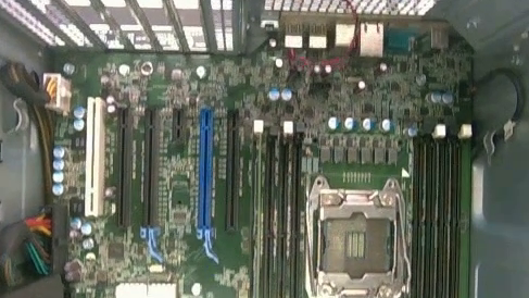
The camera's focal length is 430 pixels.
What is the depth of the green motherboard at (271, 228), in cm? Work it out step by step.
Physical size ≈ 30.6 cm
Opposite edges: (71, 235), (467, 222)
Size in the image = sqrt((467 - 71)^2 + (235 - 222)^2) = 396 px
Distance from the camera = focal length * physical size / size in the image = 430 * 30.6 / 396 = 33.2 cm
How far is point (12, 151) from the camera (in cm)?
28.3
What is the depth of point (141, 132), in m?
0.33
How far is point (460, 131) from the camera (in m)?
0.32
